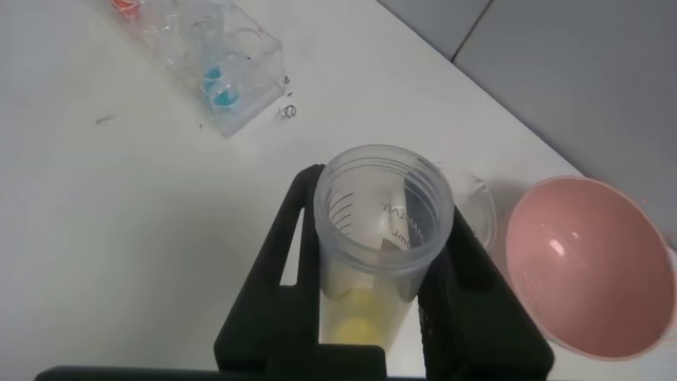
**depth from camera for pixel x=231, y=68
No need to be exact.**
Approximately 0.30m.

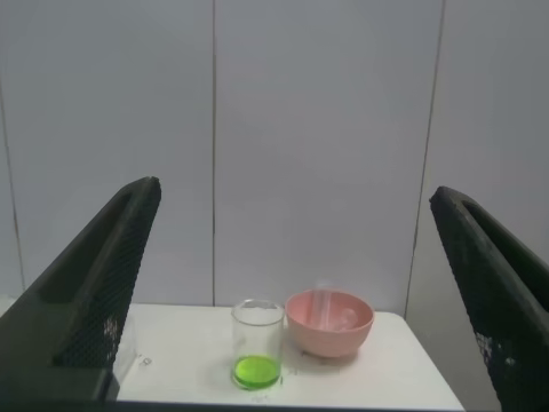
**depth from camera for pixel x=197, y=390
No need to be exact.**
Approximately 0.53m.

